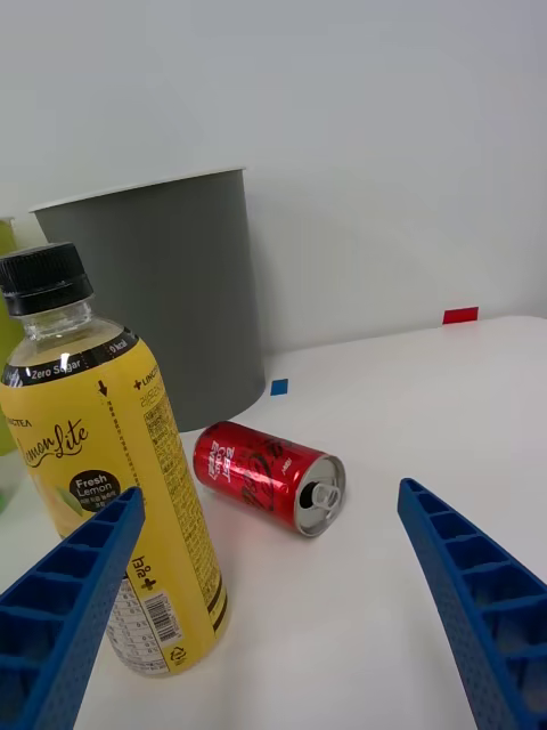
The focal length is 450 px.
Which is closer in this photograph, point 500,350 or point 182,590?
point 182,590

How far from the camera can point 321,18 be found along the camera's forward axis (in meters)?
0.45

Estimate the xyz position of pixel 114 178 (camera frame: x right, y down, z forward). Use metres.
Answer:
(-0.180, -0.214, 0.507)

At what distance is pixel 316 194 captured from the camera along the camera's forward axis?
517 millimetres

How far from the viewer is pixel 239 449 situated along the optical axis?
1.016 ft

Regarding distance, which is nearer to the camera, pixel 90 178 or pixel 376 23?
pixel 376 23

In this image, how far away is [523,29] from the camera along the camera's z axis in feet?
1.48

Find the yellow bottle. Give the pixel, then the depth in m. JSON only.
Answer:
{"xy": [107, 479], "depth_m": 0.171}

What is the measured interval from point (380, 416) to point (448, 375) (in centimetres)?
10.1

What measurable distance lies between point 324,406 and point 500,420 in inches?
6.20

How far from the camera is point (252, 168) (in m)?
0.50

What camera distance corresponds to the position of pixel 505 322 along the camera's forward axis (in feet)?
1.83

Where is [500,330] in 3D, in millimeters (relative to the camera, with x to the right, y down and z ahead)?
(278, -43, 539)

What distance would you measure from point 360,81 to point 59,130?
33.0 cm

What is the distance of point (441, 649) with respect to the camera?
20.8 cm

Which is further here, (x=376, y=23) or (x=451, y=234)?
(x=451, y=234)

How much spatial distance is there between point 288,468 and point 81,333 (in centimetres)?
15.8

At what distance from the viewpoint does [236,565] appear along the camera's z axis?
0.28 meters
